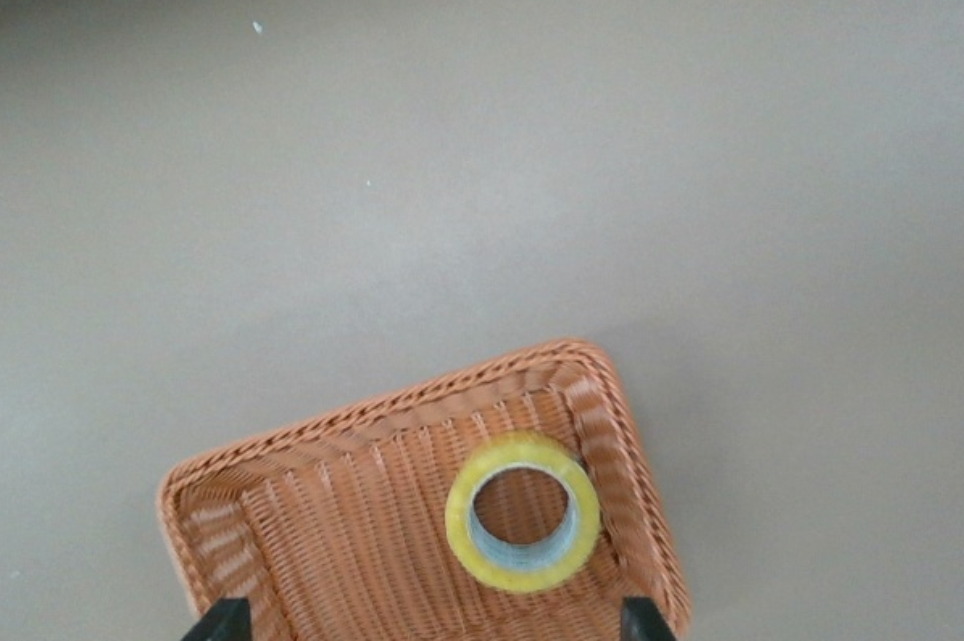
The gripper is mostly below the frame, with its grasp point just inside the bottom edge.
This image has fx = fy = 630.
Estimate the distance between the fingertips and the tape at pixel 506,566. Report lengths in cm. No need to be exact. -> approximately 30 centimetres
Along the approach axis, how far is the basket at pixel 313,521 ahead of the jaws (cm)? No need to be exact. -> approximately 33 centimetres
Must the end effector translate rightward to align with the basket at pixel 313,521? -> nope
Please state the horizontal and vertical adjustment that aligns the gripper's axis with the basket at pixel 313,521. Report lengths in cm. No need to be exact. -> 12 centimetres left, then 8 centimetres down
